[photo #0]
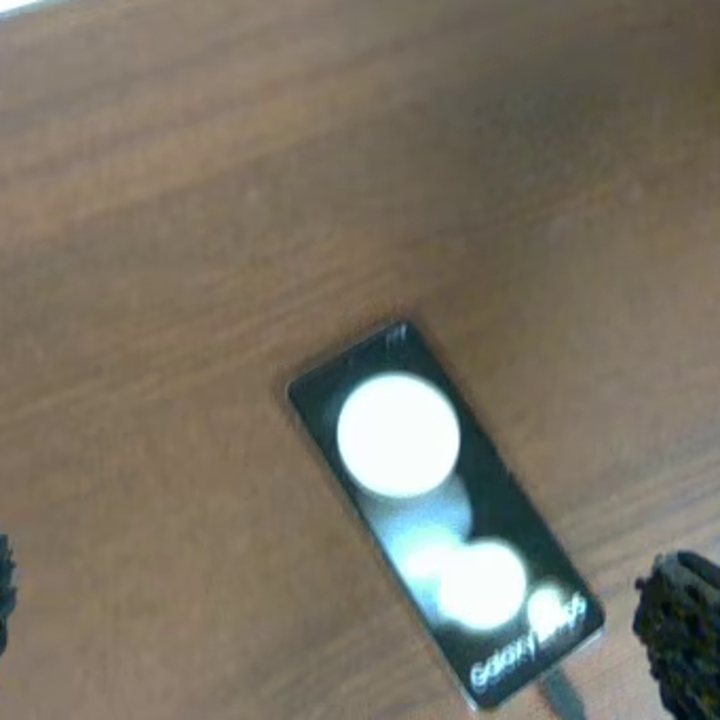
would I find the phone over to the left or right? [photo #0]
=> right
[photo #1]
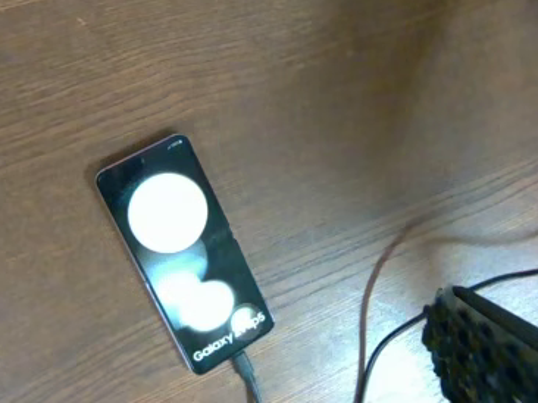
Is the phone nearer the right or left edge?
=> left
